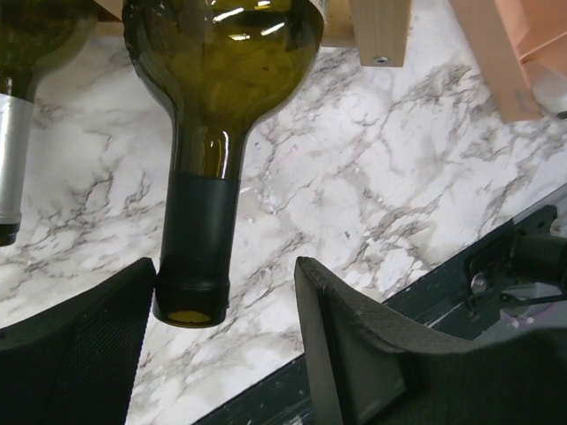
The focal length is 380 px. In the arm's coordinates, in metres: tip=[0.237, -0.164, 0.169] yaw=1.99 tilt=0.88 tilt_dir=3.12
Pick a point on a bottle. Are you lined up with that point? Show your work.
Bottle: pixel (224, 52)
Going straight down, the gripper lands at: (137, 223)
Offset right in the picture ≈ -0.011 m (measured parallel to the ground, though from here the point appears right of the landing spot)
Offset up in the picture ≈ 0.072 m
Picture right, in the arm's axes = (cos(yaw), sin(yaw)) = (cos(1.99), sin(1.99)) = (-0.407, 0.913)
Picture up, in the arm's axes = (-sin(yaw), cos(yaw)) = (-0.913, -0.407)
Move = offset right × picture right + offset up × picture up = -0.011 × (-0.407, 0.913) + 0.072 × (-0.913, -0.407) = (-0.061, -0.039) m
Goal = tip + move = (0.237, -0.164) + (-0.061, -0.039) = (0.176, -0.203) m
Length of the move = √((-0.061)² + (-0.039)²) = 0.072 m
Lined up (within 0.02 m)? 0.072 ≥ 0.02, so no
